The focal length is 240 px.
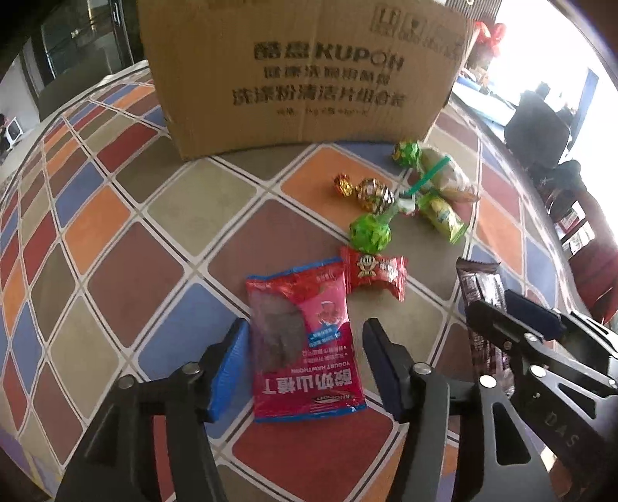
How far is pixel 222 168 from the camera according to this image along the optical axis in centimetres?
16.8

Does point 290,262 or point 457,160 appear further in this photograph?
point 457,160

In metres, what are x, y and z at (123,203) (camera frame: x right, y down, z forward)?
(-0.152, -0.049, 0.150)

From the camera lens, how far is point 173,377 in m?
0.067

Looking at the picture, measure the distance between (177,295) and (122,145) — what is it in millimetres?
203

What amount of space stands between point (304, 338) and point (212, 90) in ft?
0.522

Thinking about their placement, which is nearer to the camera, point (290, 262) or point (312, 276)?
point (312, 276)

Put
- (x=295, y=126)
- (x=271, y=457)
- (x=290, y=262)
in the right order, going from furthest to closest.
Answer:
1. (x=295, y=126)
2. (x=290, y=262)
3. (x=271, y=457)

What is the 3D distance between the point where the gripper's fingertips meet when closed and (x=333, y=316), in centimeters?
2.4

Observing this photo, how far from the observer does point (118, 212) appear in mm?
146

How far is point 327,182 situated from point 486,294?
13.7 centimetres

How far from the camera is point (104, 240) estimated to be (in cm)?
13.6

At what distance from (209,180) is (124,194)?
82 mm

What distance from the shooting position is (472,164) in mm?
210

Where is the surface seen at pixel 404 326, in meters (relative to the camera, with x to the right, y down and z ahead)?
(0.059, 0.038, 0.131)

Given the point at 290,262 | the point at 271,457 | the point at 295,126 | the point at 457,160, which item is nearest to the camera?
the point at 271,457

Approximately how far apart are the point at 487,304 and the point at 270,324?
118 millimetres

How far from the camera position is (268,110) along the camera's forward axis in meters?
0.143

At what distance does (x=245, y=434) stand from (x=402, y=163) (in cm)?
22.4

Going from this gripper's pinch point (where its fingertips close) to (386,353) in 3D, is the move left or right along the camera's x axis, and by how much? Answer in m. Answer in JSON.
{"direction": "right", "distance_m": 0.030}

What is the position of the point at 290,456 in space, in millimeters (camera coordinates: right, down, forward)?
(-8, 102, 95)

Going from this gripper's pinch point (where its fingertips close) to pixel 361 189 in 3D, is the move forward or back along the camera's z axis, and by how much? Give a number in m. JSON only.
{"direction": "forward", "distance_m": 0.020}

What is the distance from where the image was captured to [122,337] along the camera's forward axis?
11.1 cm

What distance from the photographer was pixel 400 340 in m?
0.127

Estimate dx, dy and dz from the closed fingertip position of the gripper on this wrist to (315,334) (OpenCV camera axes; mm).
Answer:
(5, -1, -21)

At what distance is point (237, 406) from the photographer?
105 mm

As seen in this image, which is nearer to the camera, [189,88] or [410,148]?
[189,88]
